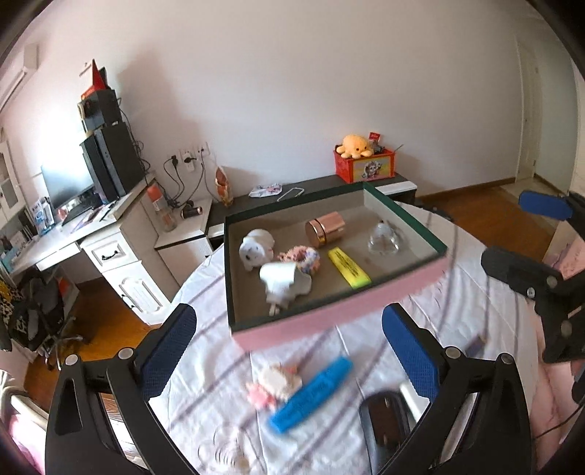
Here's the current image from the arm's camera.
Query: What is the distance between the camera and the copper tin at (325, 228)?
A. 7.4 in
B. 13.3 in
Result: B
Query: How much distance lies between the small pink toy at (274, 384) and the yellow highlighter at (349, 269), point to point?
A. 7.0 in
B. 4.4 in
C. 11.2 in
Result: A
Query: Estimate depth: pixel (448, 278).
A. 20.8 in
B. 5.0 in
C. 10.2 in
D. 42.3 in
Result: C
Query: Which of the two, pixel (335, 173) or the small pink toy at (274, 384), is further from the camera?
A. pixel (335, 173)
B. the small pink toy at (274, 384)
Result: A
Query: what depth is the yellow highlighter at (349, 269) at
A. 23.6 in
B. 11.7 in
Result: B
